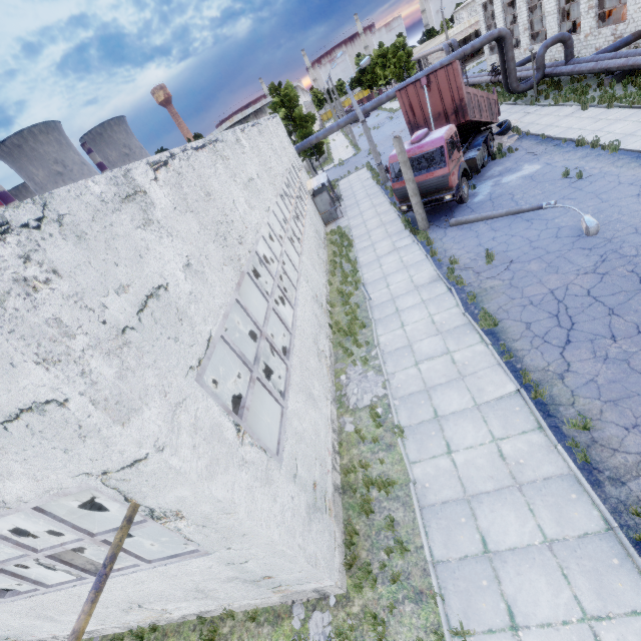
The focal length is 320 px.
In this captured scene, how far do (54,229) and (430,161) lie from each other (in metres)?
17.0

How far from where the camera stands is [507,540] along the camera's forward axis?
5.80m

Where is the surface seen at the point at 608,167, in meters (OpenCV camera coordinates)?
(11.71, -6.21, 13.04)

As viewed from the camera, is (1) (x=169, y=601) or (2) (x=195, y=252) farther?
(1) (x=169, y=601)

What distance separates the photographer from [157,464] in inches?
148

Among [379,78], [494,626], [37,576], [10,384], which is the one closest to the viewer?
[10,384]

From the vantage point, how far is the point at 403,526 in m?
6.75

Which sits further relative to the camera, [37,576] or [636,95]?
[636,95]

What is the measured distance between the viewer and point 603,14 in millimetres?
23781

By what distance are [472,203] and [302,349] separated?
12.6 metres

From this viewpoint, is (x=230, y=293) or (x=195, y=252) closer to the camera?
(x=195, y=252)

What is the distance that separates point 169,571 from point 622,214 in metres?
15.8

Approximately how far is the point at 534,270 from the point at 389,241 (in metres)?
7.95

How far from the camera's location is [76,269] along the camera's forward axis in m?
3.61

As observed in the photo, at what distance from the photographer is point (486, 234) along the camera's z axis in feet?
44.3

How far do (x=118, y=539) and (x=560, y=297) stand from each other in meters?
11.3

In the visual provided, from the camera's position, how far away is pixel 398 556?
21.0 ft

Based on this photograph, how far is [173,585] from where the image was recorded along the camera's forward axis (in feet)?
19.9

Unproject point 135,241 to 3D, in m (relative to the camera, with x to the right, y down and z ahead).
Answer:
(-2.69, -1.14, 4.66)

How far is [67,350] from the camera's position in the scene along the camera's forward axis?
3.18m

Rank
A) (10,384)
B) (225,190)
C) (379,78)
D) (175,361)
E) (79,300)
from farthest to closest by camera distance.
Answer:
(379,78) → (225,190) → (175,361) → (79,300) → (10,384)

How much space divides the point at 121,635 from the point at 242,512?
23.0ft

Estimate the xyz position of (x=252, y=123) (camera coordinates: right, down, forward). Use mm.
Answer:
(-3138, -9134, 14875)
